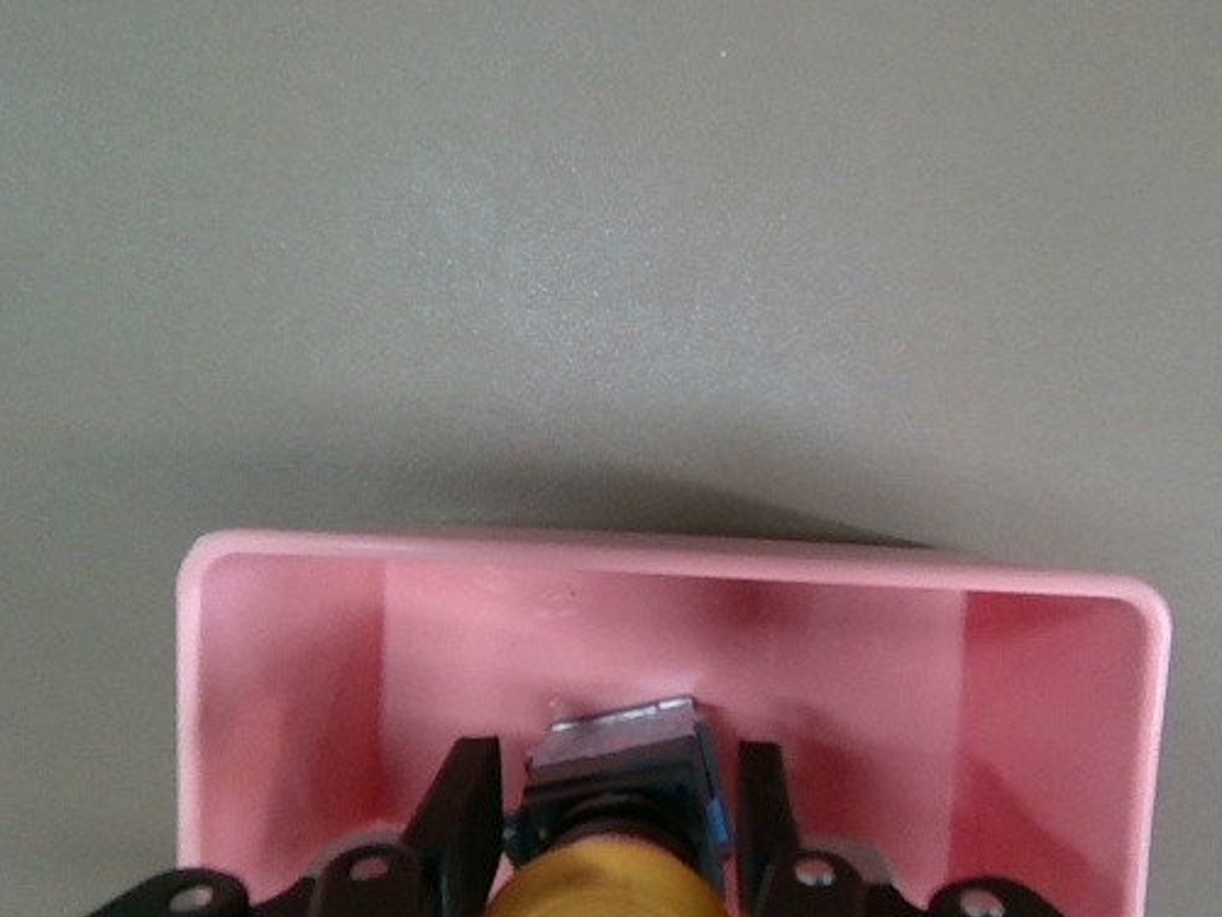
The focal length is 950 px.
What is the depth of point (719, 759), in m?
0.208
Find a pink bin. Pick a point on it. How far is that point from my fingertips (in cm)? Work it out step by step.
Where the fingertips would meet: at (623, 798), depth ~ 16.4 cm
Pink bin: at (964, 712), depth ~ 20.5 cm
Forward = object depth - fingertip depth = 20.5 - 16.4 = 4.1 cm
Right of the fingertips ~ 7.1 cm
Down from the fingertips ~ -0.3 cm
Straight-line distance = sqrt(forward**2 + right**2 + down**2) = sqrt(4.1**2 + 7.1**2 + (-0.3)**2) = 8.2 cm
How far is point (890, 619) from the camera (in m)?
0.206
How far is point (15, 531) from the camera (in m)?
0.206
